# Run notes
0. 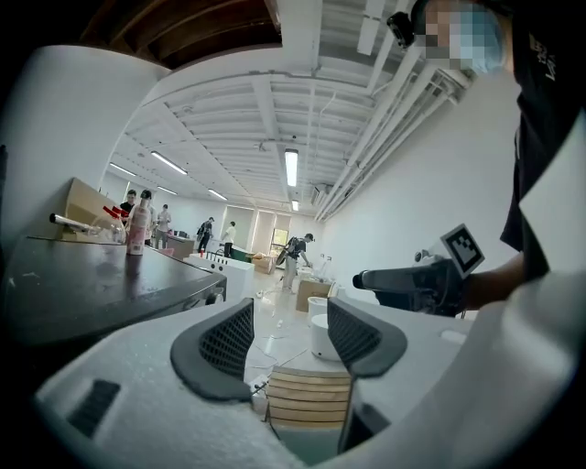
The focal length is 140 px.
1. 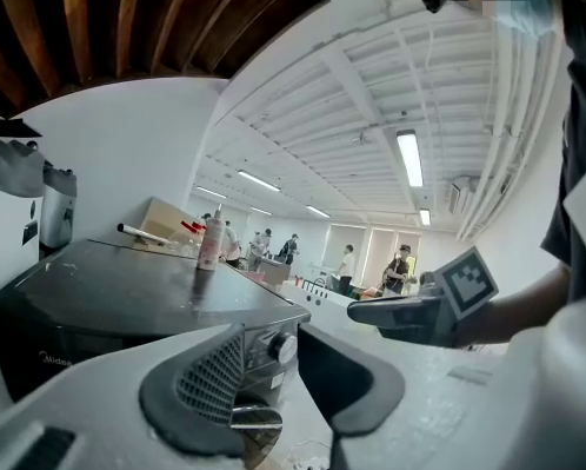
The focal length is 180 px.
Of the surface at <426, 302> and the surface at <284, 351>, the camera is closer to the surface at <426, 302>.
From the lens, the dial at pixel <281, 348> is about 0.32 m away.
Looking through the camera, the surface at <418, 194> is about 3.30 m away.
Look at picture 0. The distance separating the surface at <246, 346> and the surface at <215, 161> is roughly 3.83 m.
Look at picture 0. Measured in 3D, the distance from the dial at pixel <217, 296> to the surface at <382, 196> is 2.12 m.
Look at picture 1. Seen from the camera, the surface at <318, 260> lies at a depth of 4.78 m.
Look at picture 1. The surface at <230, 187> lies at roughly 5.02 m from the camera.
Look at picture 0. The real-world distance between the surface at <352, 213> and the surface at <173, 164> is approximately 4.48 m.
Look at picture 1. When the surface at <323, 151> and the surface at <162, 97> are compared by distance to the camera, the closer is the surface at <162, 97>.
